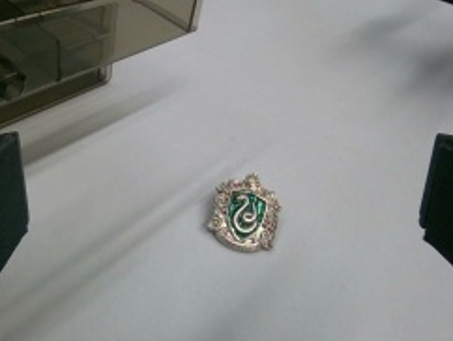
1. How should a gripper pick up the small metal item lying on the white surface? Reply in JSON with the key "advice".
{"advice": "Grip it gently by its outer edges, keeping light pressure so the decorated face is not scratched."}
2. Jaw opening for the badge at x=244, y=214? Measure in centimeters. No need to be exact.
About 3 centimetres across.
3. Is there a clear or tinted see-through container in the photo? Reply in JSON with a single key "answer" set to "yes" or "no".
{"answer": "yes"}
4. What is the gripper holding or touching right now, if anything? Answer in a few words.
Nothing, it's empty
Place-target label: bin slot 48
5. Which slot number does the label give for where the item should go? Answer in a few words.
Slot 48
